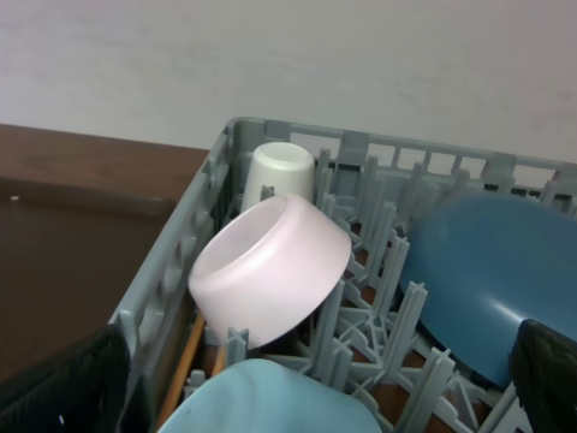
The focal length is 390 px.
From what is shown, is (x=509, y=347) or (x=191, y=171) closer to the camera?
(x=509, y=347)

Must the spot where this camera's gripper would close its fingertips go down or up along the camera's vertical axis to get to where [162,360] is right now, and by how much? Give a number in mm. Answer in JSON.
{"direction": "down", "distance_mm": 51}

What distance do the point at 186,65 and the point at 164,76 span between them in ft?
0.12

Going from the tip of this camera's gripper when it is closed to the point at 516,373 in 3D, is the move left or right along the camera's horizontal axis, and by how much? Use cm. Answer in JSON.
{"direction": "right", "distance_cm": 4.9}

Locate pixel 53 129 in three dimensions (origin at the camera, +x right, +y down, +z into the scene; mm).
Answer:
(-359, -134, 617)

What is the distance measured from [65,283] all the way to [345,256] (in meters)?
0.24

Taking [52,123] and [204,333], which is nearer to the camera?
[204,333]

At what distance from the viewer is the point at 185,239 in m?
0.29

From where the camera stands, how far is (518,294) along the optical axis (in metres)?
0.24

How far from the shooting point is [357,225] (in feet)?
1.54

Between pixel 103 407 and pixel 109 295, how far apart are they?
0.27 meters

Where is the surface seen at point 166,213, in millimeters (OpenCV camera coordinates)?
(-136, -4, 448)

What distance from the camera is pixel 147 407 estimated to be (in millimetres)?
217

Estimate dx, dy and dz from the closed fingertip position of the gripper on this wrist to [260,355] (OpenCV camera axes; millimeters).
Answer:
(-25, 64, 183)

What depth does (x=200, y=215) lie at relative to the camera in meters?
0.32

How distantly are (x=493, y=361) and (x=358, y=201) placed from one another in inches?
9.63

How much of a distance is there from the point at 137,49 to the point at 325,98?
0.27 m

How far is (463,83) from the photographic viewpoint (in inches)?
21.68

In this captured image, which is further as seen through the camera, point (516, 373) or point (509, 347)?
point (509, 347)

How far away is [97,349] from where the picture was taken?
0.281ft

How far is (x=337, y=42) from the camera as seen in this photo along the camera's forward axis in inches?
20.98

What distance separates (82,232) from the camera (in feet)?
1.32

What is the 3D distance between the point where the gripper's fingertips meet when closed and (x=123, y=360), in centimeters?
4.6

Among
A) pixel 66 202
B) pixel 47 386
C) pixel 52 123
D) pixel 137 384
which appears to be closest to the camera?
pixel 47 386

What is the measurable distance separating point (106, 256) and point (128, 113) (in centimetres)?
30.5

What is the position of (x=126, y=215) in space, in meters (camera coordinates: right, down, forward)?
(-0.176, -0.001, 0.437)

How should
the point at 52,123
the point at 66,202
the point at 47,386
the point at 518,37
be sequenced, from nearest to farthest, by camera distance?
1. the point at 47,386
2. the point at 66,202
3. the point at 518,37
4. the point at 52,123
